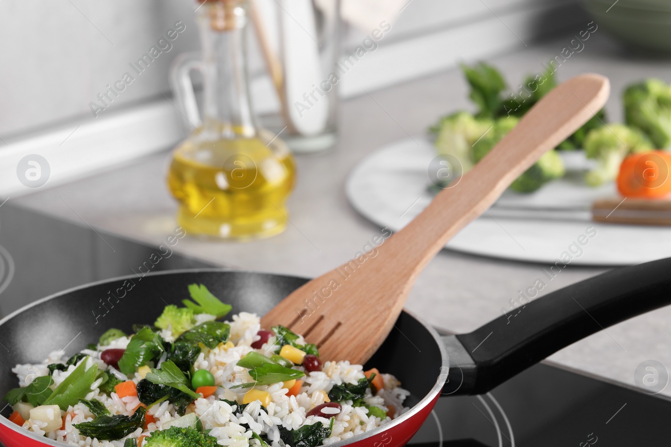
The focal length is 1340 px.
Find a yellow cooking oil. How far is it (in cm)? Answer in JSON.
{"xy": [232, 186], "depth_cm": 101.3}
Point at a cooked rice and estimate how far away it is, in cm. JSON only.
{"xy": [217, 408], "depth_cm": 66.9}
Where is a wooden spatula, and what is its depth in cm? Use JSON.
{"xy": [405, 254], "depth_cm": 78.2}
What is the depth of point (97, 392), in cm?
70.8
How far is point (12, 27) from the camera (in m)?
1.092
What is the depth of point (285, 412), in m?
0.677
